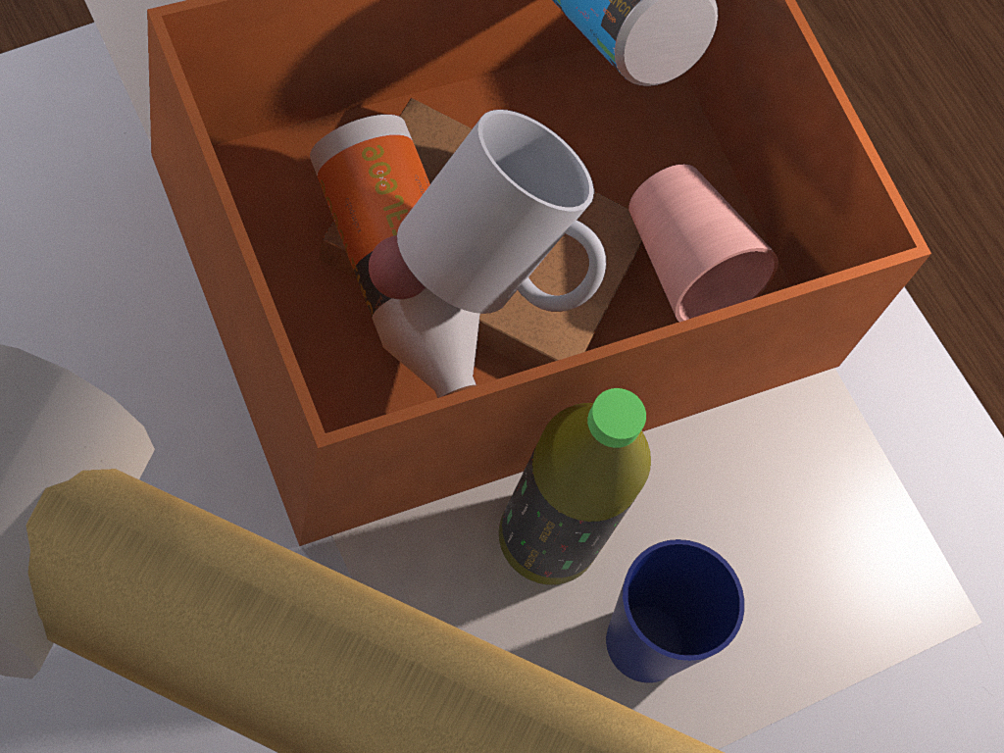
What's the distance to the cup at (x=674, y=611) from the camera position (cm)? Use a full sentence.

The estimated depth of the cup at (x=674, y=611) from the camera is 113.8 cm.

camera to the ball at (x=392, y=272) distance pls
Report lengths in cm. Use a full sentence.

In camera coordinates, the ball at (x=392, y=272) has a depth of 108.2 cm.

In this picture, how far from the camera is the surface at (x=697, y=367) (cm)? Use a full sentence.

Measured from the camera, the surface at (x=697, y=367) is 111.6 cm away.

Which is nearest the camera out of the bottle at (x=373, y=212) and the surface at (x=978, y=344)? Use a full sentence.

The bottle at (x=373, y=212) and the surface at (x=978, y=344) differ in depth, and the closer of them is the bottle at (x=373, y=212).

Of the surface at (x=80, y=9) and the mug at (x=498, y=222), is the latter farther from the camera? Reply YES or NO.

NO

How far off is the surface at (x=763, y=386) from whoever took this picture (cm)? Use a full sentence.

Judging by eye, the surface at (x=763, y=386) is 121.7 cm from the camera.

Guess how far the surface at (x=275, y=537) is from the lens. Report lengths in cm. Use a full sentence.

The surface at (x=275, y=537) appears at a camera distance of 112.9 cm.

